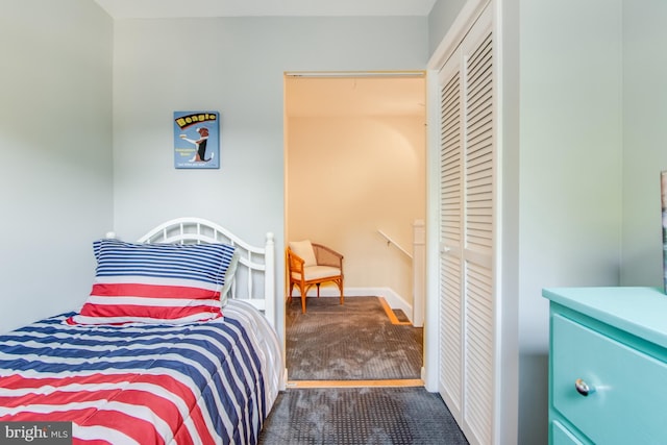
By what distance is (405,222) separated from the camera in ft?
14.6

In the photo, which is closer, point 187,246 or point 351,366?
point 187,246

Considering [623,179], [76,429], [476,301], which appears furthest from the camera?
[476,301]

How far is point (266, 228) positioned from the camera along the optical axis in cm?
210

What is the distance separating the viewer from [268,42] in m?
2.07

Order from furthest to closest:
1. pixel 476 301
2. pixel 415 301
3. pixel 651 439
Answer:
pixel 415 301 > pixel 476 301 > pixel 651 439

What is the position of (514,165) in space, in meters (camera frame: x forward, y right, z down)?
(1.12, 0.64, -0.20)

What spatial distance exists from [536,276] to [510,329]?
0.73 ft

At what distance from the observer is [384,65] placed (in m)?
2.08

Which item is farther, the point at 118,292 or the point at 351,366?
the point at 351,366

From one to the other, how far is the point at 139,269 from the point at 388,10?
213 cm

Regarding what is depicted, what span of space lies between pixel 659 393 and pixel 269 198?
1.89 metres

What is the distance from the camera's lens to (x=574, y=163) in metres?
1.09

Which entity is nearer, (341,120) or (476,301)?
(476,301)

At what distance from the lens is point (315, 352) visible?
2625mm

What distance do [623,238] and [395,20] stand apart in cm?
180

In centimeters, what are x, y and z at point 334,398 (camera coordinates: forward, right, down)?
(196, 0, 109)

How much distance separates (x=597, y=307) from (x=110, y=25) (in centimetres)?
286

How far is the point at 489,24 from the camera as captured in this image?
1.31 meters

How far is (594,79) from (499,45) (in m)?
0.34

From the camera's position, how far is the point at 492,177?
127 centimetres

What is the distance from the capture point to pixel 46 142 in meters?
1.60

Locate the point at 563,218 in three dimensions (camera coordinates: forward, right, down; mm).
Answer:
(1090, 794, -14)
